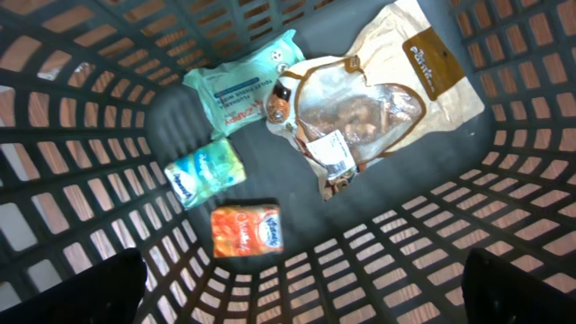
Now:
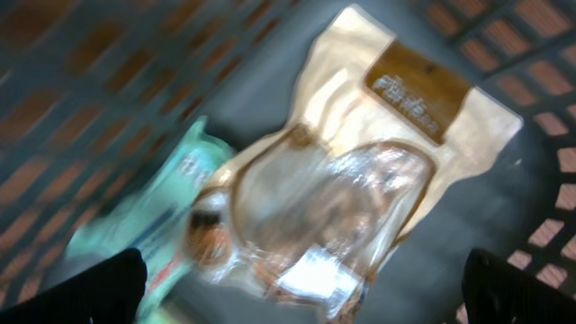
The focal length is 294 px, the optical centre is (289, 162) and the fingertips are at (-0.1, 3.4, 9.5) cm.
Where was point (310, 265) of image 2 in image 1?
[330, 142]
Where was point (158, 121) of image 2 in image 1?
[276, 17]
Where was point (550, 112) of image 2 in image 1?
[501, 105]
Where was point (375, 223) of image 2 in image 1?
[376, 134]
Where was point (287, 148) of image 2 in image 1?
[343, 67]
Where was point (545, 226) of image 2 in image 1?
[471, 171]
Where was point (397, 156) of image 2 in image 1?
[405, 98]
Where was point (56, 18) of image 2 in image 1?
out of view
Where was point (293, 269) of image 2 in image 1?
[320, 140]
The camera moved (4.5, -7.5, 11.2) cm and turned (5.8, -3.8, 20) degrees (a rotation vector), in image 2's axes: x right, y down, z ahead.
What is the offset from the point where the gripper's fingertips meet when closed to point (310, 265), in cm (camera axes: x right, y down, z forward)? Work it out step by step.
In image 1: (330, 142)
Lens distortion: small
Without the rotation = (330, 142) rotated by (-5.8, 3.8, -20) degrees = (345, 155)
Shift in y = 155 − 265 = -110 px
Pixels from centre = 155 − 162 = -7 px
Depth = (focal length × move down − pixels from centre × move ahead) / shift = (294 × (-7.5) − (-7) × 11.2) / (-110) = (-2205 − (-78.4)) / (-110) = -2126.6 / (-110) = 19.3 cm
Right of the camera = (x − centre x) × depth / focal length = (310 − 289) × 19.3 / 294 = 1.4 cm
Down from the camera = (y − centre y) × depth / focal length = (265 − 162) × 19.3 / 294 = 6.8 cm
Offset = (right, down, depth) − fingertips = (1.4, 6.8, 19.3) − (-0.1, 3.4, 9.5) = (1.5, 3.4, 9.8) cm
Would the fingertips close on that exact spot? no
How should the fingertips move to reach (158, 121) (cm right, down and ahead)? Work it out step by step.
In image 1: (276, 17)
Lens distortion: small
Without the rotation = (276, 17) rotated by (-5.8, 3.8, -20) degrees = (254, 62)
Shift in x = 254 − 158 = 96 px
Pixels from centre = 254 − 289 = -35 px
Depth = (focal length × move right − pixels from centre × move ahead) / shift = (294 × 4.5 − (-35) × 11.2) / 96 = (1323 − (-392)) / 96 = 1715 / 96 = 17.9 cm
Right of the camera = (x − centre x) × depth / focal length = (158 − 289) × 17.9 / 294 = -8.0 cm
Down from the camera = (y − centre y) × depth / focal length = (121 − 162) × 17.9 / 294 = -2.5 cm
Offset = (right, down, depth) − fingertips = (-8.0, -2.5, 17.9) − (-0.1, 3.4, 9.5) = (-7.9, -5.9, 8.4) cm
Would the fingertips close on that exact spot? no
